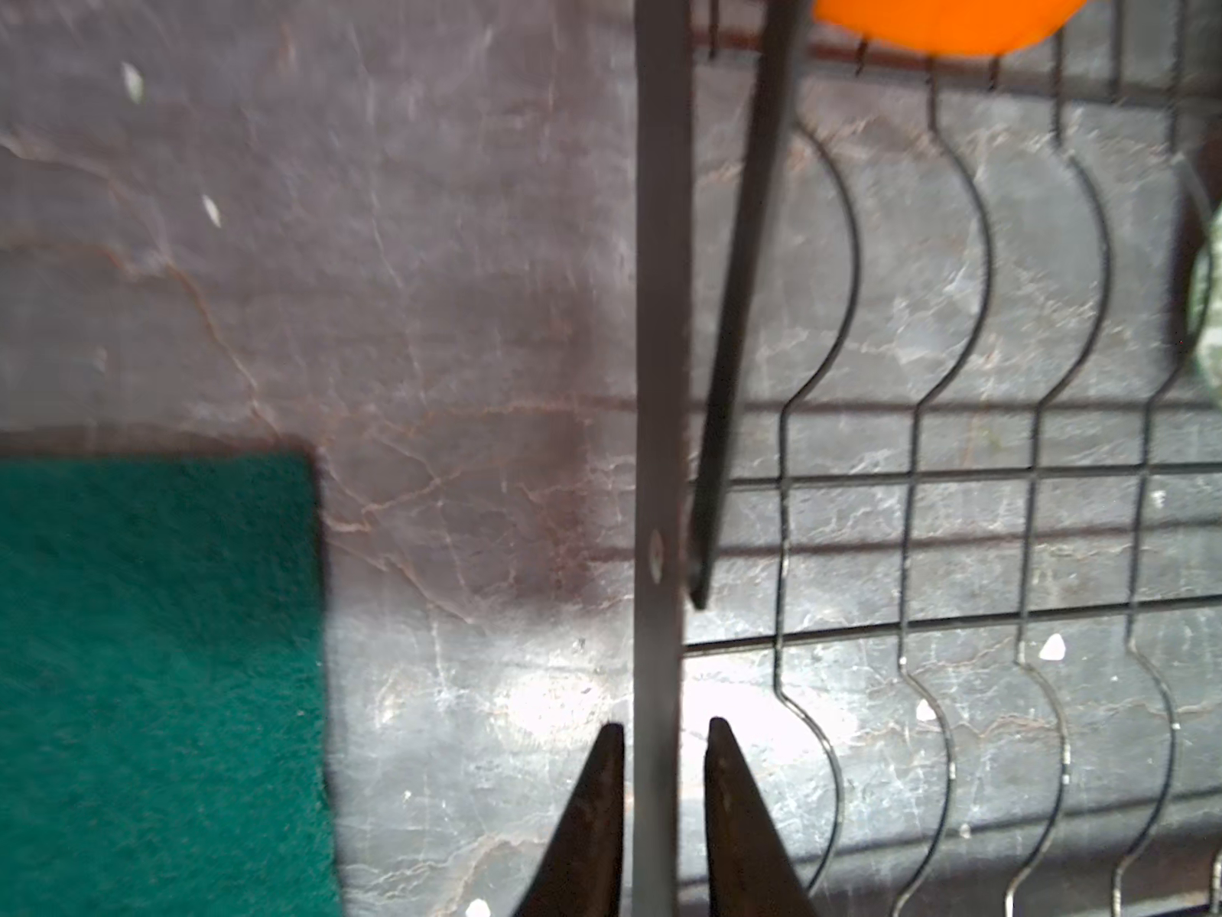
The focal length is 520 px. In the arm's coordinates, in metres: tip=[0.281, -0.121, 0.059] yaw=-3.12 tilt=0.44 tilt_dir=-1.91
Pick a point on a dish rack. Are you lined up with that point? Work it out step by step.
Dish rack: pixel (1040, 479)
Spot straight below the gripper: (629, 637)
Error right in the picture ≈ 0.130 m
Error up in the picture ≈ 0.040 m
Picture right, in the arm's axes = (cos(yaw), sin(yaw)) = (cos(-3.12), sin(-3.12)) = (-1.000, -0.022)
Picture up, in the arm's axes = (-sin(yaw), cos(yaw)) = (0.022, -1.000)
Move = error right · picture right + error up · picture up = 0.130 · (-1.000, -0.022) + 0.040 · (0.022, -1.000) = (-0.129, -0.043) m
Target = tip + move = (0.281, -0.121) + (-0.129, -0.043) = (0.152, -0.164) m
Length of the move = √((-0.129)² + (-0.043)²) = 0.136 m
Lined up (within 0.02 m)? 0.136 ≥ 0.02, so no
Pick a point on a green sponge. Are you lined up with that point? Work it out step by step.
Green sponge: pixel (132, 599)
Spot straight below the gripper: (629, 637)
Error right in the picture ≈ -0.115 m
Error up in the picture ≈ 0.018 m
Picture right, in the arm's axes = (cos(yaw), sin(yaw)) = (cos(-3.12), sin(-3.12)) = (-1.000, -0.022)
Picture up, in the arm's axes = (-sin(yaw), cos(yaw)) = (0.022, -1.000)
Move = error right · picture right + error up · picture up = -0.115 · (-1.000, -0.022) + 0.018 · (0.022, -1.000) = (0.115, -0.015) m
Target = tip + move = (0.281, -0.121) + (0.115, -0.015) = (0.396, -0.136) m
Length of the move = √(0.115² + (-0.015)²) = 0.116 m
Lined up (within 0.02 m)? 0.116 ≥ 0.02, so no
